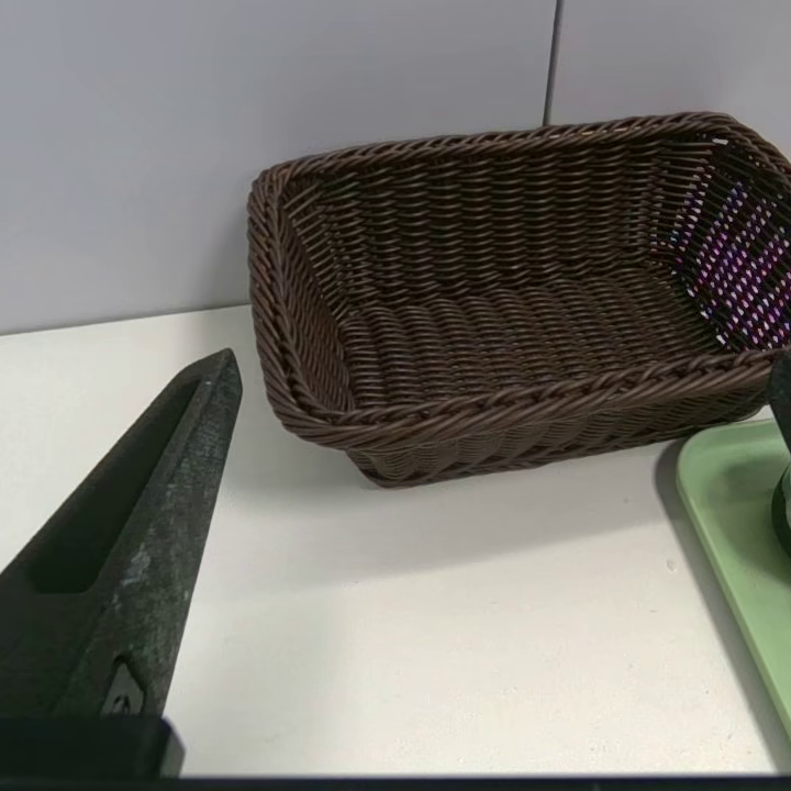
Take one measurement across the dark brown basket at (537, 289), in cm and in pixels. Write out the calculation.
Actual size ≈ 19.1 cm
Edges: (550, 126), (598, 452)
Size in pixels = sqrt((598 - 550)^2 + (452 - 126)^2) = 330 px
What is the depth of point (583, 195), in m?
0.439
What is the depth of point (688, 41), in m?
0.393
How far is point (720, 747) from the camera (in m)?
0.299
